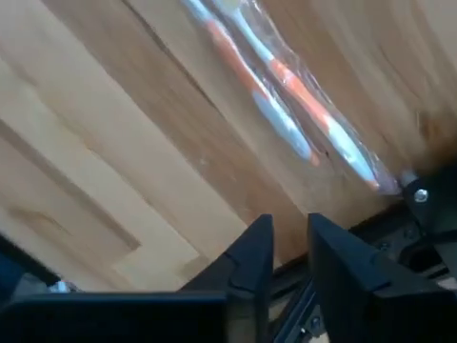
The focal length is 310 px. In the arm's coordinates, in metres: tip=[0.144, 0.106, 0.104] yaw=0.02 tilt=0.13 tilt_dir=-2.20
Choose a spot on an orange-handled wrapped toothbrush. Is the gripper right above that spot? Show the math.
Orange-handled wrapped toothbrush: at (296, 89)
Going straight down, the gripper lands at: (294, 124)
Error right in the picture: about 0.001 m
Error up in the picture: about 0.023 m
Picture right, in the arm's axes = (cos(yaw), sin(yaw)) = (cos(0.02), sin(0.02)) = (1.000, 0.020)
Picture up, in the arm's axes = (-sin(yaw), cos(yaw)) = (-0.020, 1.000)
Move = error right * picture right + error up * picture up = 0.001 * (1.000, 0.020) + 0.023 * (-0.020, 1.000) = (0.001, 0.023) m
New position = tip + move = (0.144, 0.106) + (0.001, 0.023) = (0.145, 0.129) m
Distance to move = sqrt(0.001^2 + 0.023^2) = 0.023 m
Lined up (within 0.02 m)? 0.023 >= 0.02, so no
